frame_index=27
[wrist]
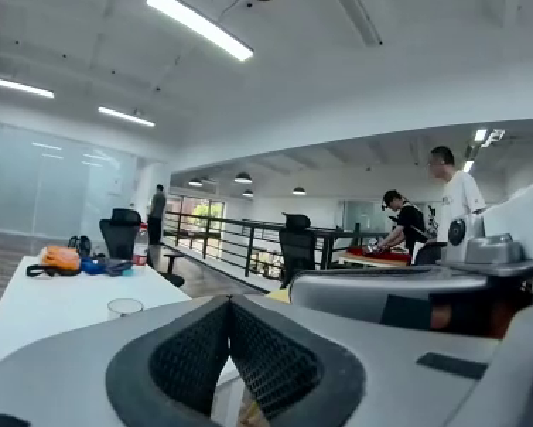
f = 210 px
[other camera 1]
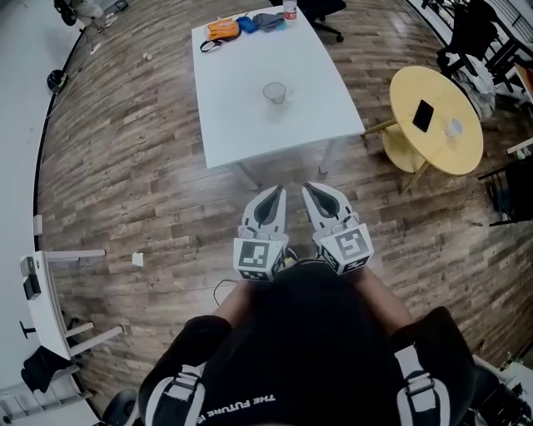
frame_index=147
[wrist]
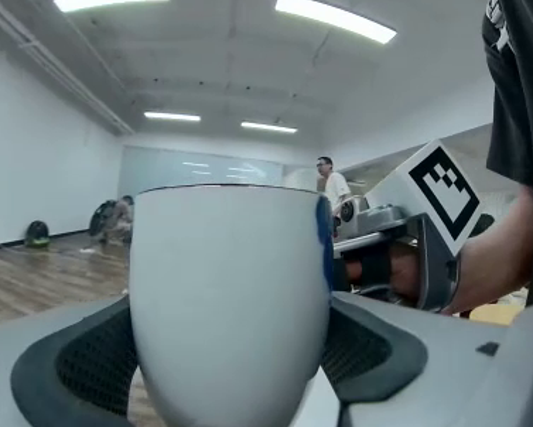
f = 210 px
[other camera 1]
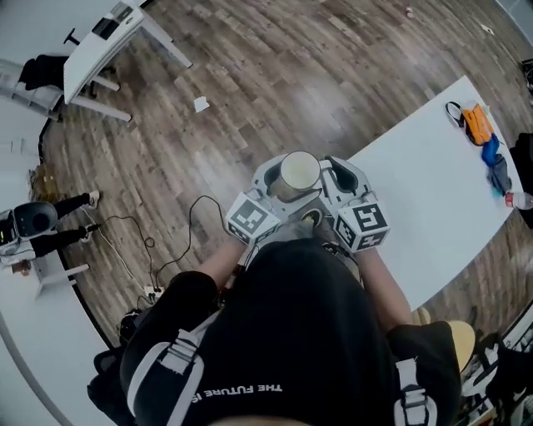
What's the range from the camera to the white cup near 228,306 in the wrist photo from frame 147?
0.05 m
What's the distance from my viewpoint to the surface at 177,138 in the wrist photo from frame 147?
5.13 m
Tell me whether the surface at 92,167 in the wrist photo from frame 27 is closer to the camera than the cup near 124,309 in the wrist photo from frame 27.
no
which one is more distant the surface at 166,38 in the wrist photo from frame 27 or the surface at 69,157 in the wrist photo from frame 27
the surface at 69,157 in the wrist photo from frame 27
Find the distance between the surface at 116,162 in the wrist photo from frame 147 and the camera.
4.74 m
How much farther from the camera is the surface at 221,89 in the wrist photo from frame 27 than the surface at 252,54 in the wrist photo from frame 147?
0.77 m
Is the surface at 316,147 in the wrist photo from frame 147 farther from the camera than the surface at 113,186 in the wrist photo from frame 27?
yes
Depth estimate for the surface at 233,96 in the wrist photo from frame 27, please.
3.99 m
